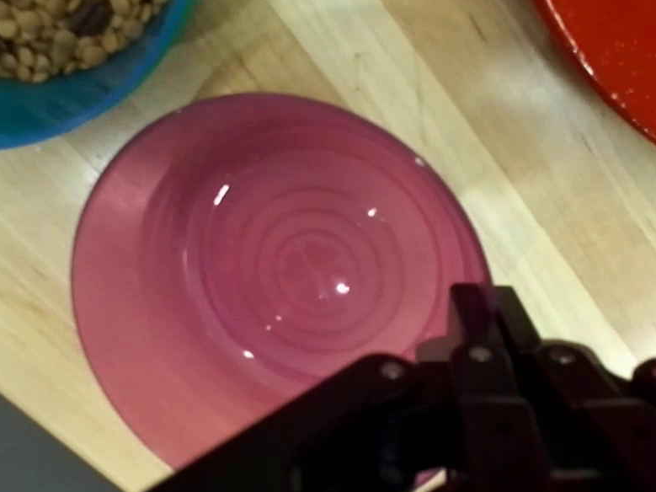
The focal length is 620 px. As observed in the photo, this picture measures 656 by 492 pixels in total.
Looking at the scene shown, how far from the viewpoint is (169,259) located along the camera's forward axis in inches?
7.28

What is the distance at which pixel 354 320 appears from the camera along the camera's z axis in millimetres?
190

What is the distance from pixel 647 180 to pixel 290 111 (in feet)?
0.38

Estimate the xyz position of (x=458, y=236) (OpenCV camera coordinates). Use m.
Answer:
(0.038, -0.003, 0.178)

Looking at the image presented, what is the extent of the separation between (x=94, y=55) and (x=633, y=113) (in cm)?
14.6

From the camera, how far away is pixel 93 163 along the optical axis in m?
0.20

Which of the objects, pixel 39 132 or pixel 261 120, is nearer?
pixel 39 132

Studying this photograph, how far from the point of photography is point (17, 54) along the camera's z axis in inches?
6.74

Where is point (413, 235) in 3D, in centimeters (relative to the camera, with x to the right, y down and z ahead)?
(2.6, -0.3, 18.1)

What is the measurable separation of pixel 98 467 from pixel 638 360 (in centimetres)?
21.6

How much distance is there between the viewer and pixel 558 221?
0.20 meters

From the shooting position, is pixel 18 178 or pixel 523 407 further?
pixel 18 178

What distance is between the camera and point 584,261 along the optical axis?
20.7 cm

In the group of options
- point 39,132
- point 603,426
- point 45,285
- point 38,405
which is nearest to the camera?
point 603,426

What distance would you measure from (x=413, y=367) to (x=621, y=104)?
0.327 ft

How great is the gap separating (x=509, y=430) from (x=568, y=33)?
0.11 meters

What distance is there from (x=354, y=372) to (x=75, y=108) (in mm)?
95

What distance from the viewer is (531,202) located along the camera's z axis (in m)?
0.20

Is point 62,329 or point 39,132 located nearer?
point 39,132

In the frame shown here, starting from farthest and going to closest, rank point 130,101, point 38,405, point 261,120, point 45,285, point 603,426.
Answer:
point 38,405, point 45,285, point 130,101, point 261,120, point 603,426

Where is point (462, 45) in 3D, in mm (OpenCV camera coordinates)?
(40, -59, 182)

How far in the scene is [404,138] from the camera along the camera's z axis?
0.19 metres

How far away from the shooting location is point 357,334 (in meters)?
0.19
